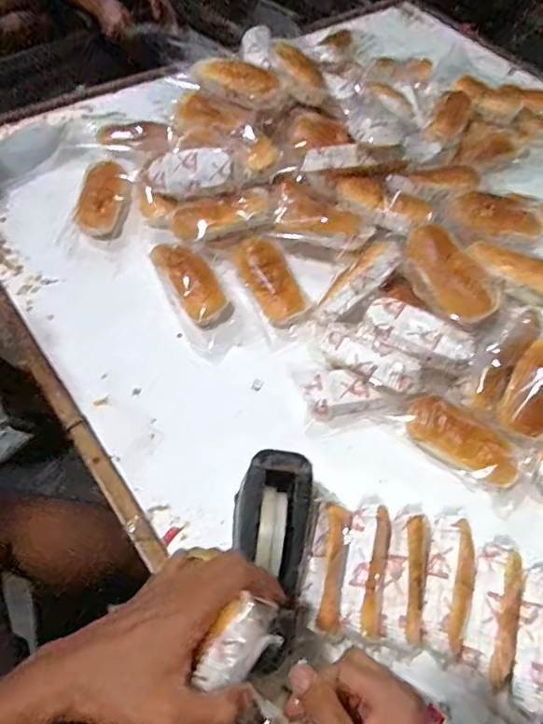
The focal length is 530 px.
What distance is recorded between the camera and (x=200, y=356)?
73.5 centimetres

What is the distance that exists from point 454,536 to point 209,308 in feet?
1.38

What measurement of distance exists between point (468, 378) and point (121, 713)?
0.52 metres

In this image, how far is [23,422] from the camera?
3.221 ft

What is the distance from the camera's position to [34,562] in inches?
23.73

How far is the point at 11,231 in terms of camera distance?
82.6cm

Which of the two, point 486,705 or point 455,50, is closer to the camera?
point 486,705

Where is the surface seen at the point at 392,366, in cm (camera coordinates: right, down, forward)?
(15.0, 0.5, 66.2)

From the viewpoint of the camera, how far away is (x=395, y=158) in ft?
2.56

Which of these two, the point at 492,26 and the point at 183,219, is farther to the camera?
the point at 492,26

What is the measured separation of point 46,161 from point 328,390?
2.094 feet

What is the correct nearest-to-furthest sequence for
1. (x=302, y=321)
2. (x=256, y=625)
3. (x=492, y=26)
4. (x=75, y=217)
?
(x=256, y=625) < (x=302, y=321) < (x=75, y=217) < (x=492, y=26)

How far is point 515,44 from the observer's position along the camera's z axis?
1421 millimetres

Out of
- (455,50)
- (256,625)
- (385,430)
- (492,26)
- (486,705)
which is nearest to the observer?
(256,625)

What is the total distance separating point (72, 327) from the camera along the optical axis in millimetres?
753

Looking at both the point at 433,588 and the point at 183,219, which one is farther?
the point at 183,219

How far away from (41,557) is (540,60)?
1642 mm

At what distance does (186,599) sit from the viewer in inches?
13.82

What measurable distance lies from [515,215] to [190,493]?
0.60 meters

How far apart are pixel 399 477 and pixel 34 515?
43.7 centimetres

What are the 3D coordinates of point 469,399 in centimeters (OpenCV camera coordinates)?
(24.7, 4.7, 66.1)

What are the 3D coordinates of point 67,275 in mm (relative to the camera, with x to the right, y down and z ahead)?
(-305, -129, 795)

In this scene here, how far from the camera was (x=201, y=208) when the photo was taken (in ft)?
2.57
